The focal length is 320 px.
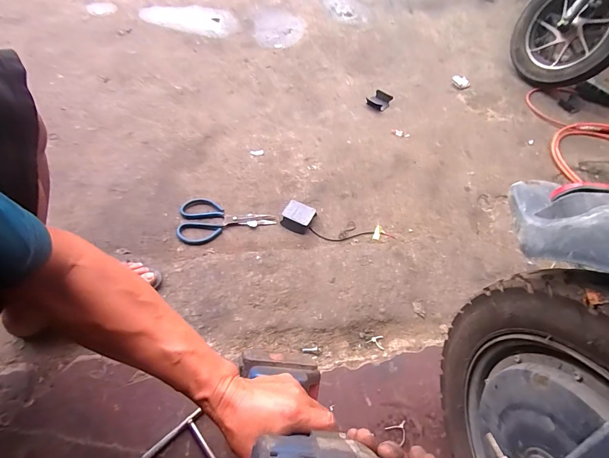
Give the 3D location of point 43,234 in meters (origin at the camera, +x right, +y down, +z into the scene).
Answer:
(-0.225, 0.005, 0.277)

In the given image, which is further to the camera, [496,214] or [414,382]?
[496,214]

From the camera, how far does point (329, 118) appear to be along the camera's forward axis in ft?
3.521

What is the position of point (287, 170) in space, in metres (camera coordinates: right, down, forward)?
(-0.048, -0.166, 0.914)

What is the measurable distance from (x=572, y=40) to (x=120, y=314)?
166.9 centimetres

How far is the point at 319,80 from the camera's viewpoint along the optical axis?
1.229 m

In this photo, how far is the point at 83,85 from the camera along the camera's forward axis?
1083 mm

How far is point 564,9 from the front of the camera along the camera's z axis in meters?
1.160

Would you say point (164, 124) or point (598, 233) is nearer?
point (598, 233)

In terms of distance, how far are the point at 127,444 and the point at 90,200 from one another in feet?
1.841

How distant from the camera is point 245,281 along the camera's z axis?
665 millimetres

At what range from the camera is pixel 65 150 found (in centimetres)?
88.7

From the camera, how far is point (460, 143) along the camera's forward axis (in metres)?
1.017

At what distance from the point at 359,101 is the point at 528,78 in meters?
0.748

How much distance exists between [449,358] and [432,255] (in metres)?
0.324

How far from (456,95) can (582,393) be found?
1.187m

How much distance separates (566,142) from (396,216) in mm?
771

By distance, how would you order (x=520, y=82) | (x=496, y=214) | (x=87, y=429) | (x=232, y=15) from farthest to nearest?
(x=232, y=15)
(x=520, y=82)
(x=496, y=214)
(x=87, y=429)

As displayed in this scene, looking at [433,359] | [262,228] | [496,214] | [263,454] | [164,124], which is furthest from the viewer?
[164,124]

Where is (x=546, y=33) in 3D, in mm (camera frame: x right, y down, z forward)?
(946, -761, 1258)

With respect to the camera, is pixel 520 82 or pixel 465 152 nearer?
pixel 465 152

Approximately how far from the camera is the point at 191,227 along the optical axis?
76.1 cm

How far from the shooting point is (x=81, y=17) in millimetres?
1347
